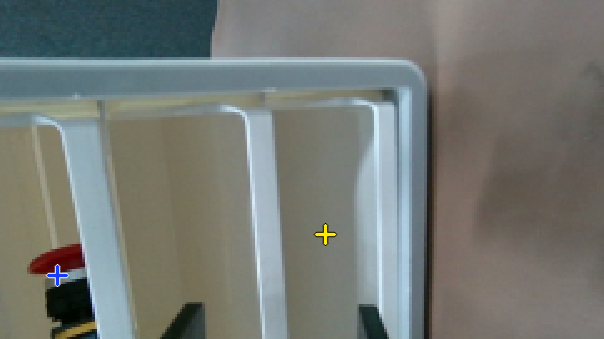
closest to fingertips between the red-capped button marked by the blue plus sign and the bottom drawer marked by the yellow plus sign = The bottom drawer
